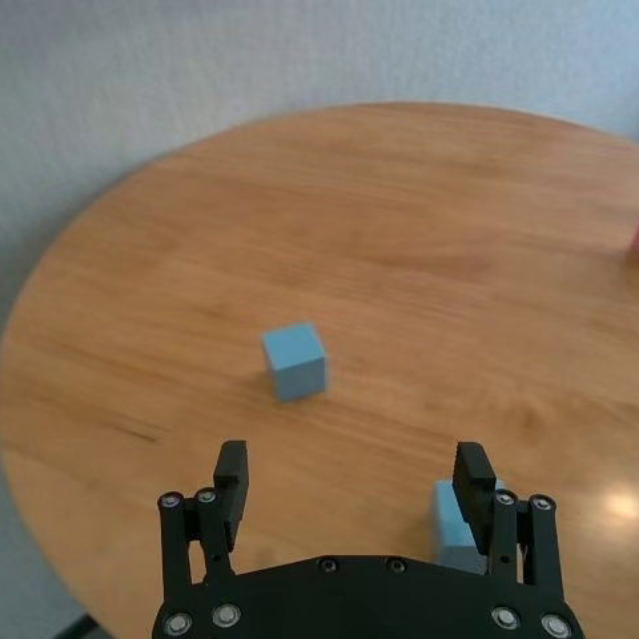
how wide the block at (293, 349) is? Best guess: 1.2 inches.
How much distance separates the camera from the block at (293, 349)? 11.6 inches from the camera.
